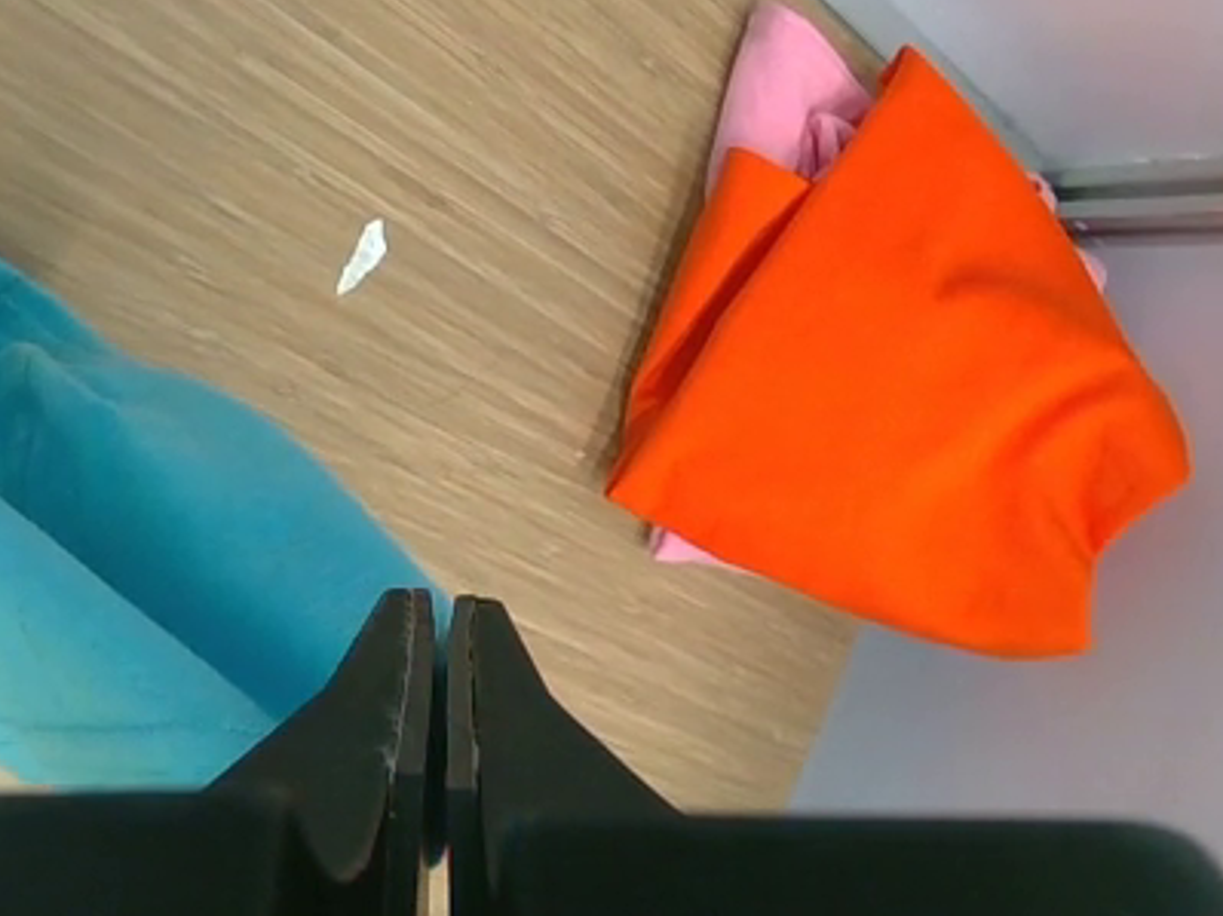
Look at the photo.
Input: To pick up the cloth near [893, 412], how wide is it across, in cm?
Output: 21.3 cm.
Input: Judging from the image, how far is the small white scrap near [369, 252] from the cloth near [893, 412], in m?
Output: 0.205 m.
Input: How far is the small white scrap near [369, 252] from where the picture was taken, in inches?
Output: 16.2 in.
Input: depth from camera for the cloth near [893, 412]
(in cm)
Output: 45.0 cm.
